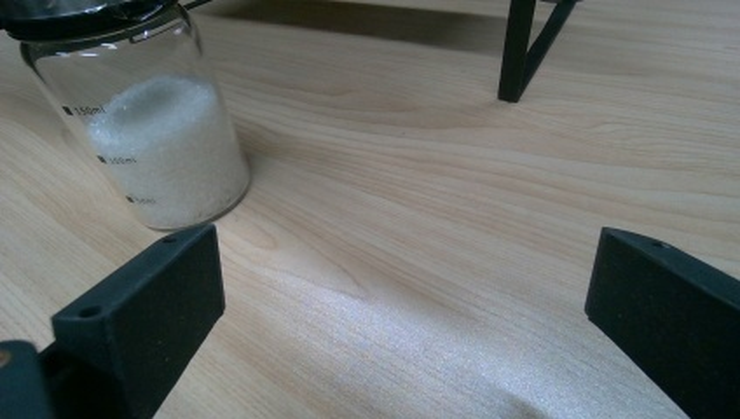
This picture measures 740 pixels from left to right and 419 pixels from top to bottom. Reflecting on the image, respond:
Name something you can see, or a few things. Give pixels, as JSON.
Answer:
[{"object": "rack leg", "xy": [517, 48]}]

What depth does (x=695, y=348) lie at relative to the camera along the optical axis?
68mm

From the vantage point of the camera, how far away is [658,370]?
75mm

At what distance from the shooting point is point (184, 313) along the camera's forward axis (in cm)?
7.6

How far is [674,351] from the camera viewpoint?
0.072 m

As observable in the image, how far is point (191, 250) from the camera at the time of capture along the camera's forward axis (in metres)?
0.080

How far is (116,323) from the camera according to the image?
0.192 ft

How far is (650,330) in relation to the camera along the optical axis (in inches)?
3.04
